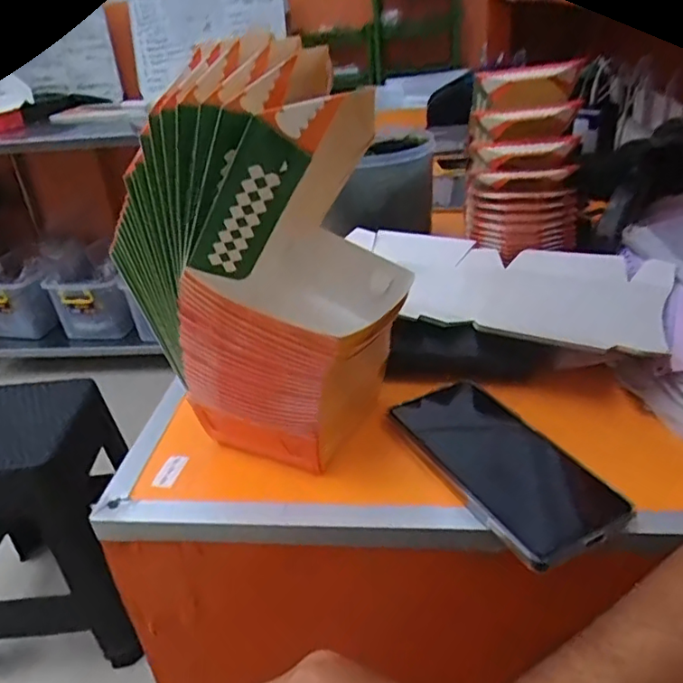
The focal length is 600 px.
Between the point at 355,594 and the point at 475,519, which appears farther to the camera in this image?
the point at 355,594

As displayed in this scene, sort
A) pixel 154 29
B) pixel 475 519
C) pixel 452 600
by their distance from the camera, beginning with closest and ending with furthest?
1. pixel 475 519
2. pixel 452 600
3. pixel 154 29

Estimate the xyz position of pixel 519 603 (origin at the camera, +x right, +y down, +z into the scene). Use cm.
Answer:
(13.0, 19.1, 43.8)

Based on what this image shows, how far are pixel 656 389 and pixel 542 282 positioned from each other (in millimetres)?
163

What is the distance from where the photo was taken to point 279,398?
0.370 meters

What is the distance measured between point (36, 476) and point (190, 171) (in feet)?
3.591

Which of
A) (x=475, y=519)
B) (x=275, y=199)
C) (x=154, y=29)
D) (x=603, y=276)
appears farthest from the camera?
(x=154, y=29)

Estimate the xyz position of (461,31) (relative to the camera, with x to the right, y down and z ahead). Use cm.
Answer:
(38.8, -100.5, 194.5)

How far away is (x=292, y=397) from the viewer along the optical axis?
1.198 ft

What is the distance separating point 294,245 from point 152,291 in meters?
0.118

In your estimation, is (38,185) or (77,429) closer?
(77,429)

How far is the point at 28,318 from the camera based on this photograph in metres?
2.108

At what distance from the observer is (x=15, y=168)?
2310 millimetres

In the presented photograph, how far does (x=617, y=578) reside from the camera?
1.288 feet

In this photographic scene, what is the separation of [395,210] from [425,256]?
66 millimetres

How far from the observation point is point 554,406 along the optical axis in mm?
456

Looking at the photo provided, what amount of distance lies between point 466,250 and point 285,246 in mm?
218

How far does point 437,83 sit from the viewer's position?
7.199 feet

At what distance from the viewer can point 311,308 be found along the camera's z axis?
18.43 inches

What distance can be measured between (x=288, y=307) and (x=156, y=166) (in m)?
0.173

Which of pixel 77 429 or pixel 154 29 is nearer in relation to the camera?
pixel 77 429

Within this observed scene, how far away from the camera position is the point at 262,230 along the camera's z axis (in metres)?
0.331

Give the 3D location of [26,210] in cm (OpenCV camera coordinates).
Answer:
(-126.6, -52.5, 241.6)
